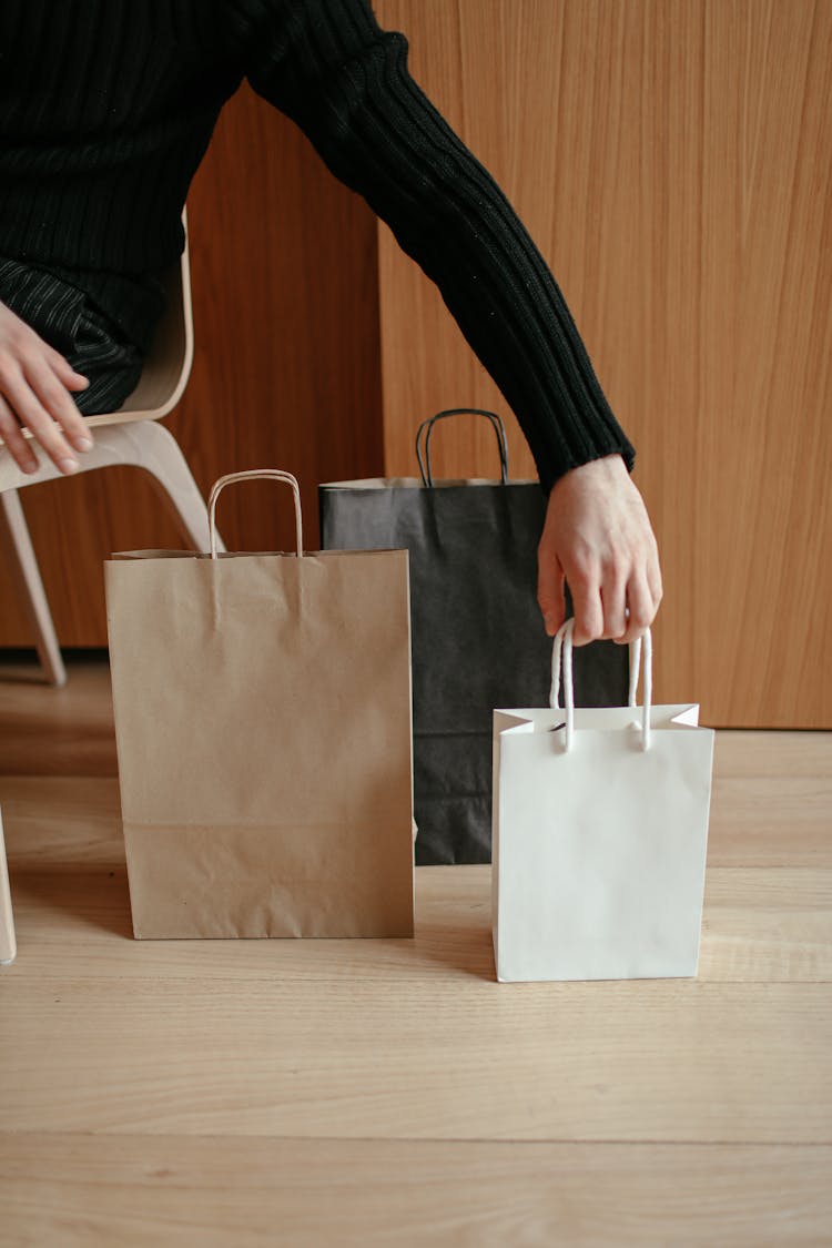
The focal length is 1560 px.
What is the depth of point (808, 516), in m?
1.578
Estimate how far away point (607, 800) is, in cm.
116.9
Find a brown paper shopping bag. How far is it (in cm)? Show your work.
Pixel: (263, 740)
Endpoints: (237, 475), (282, 935)
Size in the image = √((282 − 237)² + (935 − 475)²) = 462 px
Actual size ≈ 36.3 cm
Distance from the camera = focal length × actual size / size in the image = 1560 × 36.3 / 462 = 122.6 cm
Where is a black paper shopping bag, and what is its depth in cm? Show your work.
Pixel: (465, 626)
Endpoints: (439, 412), (488, 861)
Size in the image = √((488 − 439)² + (861 − 412)²) = 452 px
Actual size ≈ 38.6 cm
Distance from the camera = focal length × actual size / size in the image = 1560 × 38.6 / 452 = 133.2 cm
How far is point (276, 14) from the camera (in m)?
1.232
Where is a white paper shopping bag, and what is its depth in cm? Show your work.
Pixel: (600, 835)
Endpoints: (570, 620), (590, 977)
Size in the image = √((590 − 570)² + (977 − 620)²) = 358 px
Actual size ≈ 27.1 cm
Distance from the camera = focal length × actual size / size in the image = 1560 × 27.1 / 358 = 118.1 cm
